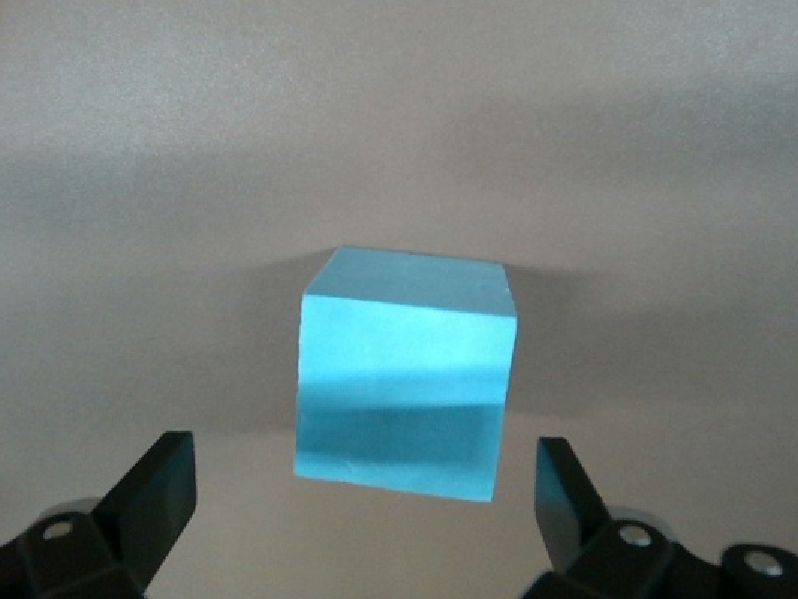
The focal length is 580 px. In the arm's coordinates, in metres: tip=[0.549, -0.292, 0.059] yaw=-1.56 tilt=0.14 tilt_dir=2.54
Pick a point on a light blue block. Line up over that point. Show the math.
Light blue block: at (406, 340)
Going straight down, the gripper lands at: (369, 451)
Gap right in the image ≈ 0.012 m
Gap up in the image ≈ 0.035 m
Image right, in the arm's axes = (cos(yaw), sin(yaw)) = (cos(-1.56), sin(-1.56)) = (0.011, -1.000)
Image up, in the arm's axes = (-sin(yaw), cos(yaw)) = (1.000, 0.011)
Move = gap right × image right + gap up × image up = 0.012 × (0.011, -1.000) + 0.035 × (1.000, 0.011) = (0.035, -0.012) m
New position = tip + move = (0.549, -0.292) + (0.035, -0.012) = (0.584, -0.304) m
Distance to move = √(0.035² + (-0.012)²) = 0.037 m
Lined up before moving (within 0.02 m)? 0.037 ≥ 0.02, so no
